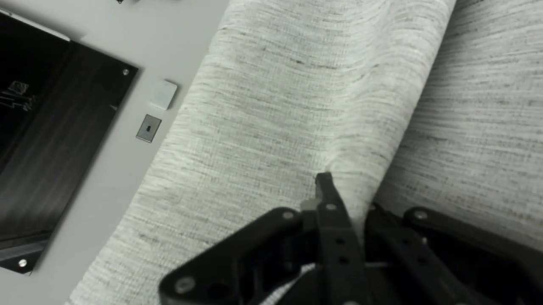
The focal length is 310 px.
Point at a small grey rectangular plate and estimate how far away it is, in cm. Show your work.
Location: (151, 122)
Opposite edges: (143, 139), (154, 116)
Span in pixels = √((154 − 143)² + (139 − 116)²) = 25 px
Physical span ≈ 11.2 cm
Distance = focal length × physical span ÷ span in pixels = 310 × 11.2 ÷ 25 = 138.9 cm
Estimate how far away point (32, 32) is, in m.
1.322
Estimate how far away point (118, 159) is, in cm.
132.5
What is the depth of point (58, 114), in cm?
131.7
